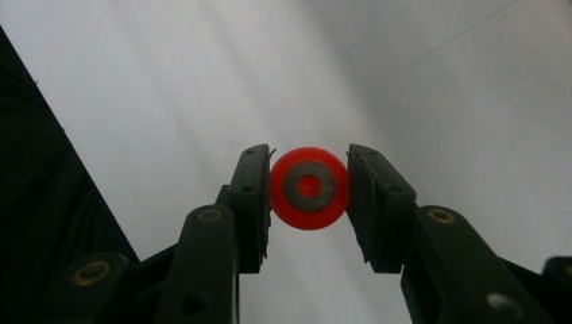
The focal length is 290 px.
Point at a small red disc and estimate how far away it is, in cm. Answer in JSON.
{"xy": [308, 173], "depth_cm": 9.6}
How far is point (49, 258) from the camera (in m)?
0.26
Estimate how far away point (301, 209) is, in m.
0.09
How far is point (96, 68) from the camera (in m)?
0.19
